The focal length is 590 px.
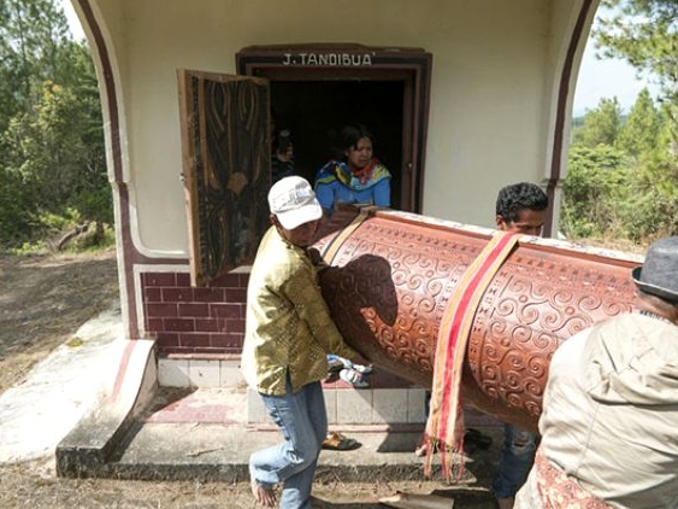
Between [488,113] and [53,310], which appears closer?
[488,113]

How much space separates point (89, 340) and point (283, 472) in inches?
129

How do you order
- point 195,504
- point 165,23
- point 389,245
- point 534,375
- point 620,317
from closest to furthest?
point 620,317 → point 534,375 → point 389,245 → point 195,504 → point 165,23

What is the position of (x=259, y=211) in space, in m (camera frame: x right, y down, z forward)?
(-0.48, -0.26, 3.55)

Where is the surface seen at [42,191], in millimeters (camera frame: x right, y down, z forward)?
(-7088, -1514, 14257)

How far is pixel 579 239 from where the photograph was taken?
37.5 feet

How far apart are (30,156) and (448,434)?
14.5 metres

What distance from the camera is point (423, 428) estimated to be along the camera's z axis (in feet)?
11.1

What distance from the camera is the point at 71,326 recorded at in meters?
5.88

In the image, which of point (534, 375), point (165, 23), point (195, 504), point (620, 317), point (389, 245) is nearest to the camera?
point (620, 317)

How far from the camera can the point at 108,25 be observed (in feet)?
10.9

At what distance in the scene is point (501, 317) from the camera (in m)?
1.70

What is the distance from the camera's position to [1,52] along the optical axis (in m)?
14.3

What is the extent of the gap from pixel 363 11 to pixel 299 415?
2369mm

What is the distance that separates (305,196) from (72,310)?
205 inches

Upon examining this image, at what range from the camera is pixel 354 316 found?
2095 mm

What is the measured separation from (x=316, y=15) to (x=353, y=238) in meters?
1.86

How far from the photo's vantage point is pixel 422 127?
11.5 feet

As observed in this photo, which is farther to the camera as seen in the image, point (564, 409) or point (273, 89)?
point (273, 89)

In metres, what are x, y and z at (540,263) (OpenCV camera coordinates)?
(0.61, 0.03, 1.77)

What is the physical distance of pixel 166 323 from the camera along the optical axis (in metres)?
3.86

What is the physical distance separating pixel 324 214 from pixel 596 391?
4.95 ft

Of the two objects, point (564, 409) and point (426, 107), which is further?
point (426, 107)
